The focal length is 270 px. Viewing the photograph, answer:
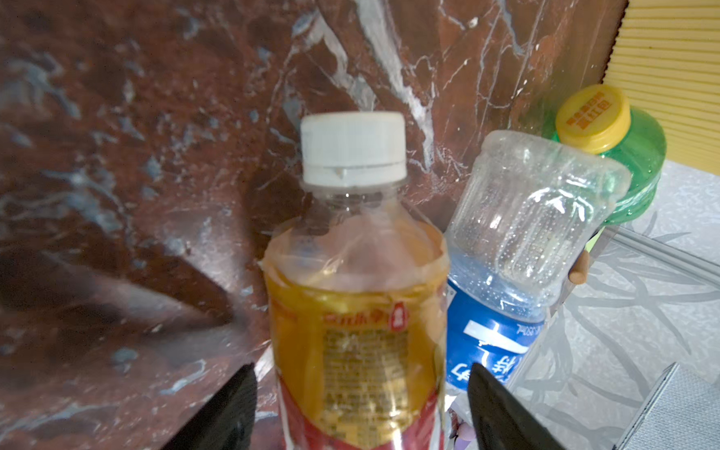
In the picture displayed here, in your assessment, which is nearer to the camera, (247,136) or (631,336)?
(247,136)

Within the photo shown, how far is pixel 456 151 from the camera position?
0.14 metres

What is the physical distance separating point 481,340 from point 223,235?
12.2cm

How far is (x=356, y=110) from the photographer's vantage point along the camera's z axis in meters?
0.10

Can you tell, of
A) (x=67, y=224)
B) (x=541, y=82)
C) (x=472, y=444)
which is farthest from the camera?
(x=472, y=444)

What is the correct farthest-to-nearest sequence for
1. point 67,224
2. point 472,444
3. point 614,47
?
point 472,444 > point 614,47 > point 67,224

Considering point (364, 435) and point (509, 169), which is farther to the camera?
point (509, 169)

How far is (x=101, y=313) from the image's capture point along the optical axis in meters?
0.08

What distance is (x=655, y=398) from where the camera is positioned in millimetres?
513

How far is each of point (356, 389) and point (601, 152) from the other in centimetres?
16.9

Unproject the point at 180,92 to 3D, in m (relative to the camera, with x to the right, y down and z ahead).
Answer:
(-0.042, -0.029, 0.065)

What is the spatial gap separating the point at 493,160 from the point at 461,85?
3.7 centimetres

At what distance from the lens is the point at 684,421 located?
54.9 centimetres

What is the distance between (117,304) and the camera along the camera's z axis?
0.08 m

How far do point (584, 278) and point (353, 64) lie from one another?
1.583ft

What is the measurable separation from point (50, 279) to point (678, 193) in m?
0.94

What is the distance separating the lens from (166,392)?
3.93 inches

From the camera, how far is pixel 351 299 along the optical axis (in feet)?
0.21

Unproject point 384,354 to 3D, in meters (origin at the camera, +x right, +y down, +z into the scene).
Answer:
(0.006, 0.030, 0.069)

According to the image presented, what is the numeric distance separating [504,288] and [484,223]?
0.03m

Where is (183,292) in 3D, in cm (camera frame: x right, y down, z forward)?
(-5.6, 2.0, 8.7)

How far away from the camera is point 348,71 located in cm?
8.7

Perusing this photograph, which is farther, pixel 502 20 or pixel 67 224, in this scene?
pixel 502 20
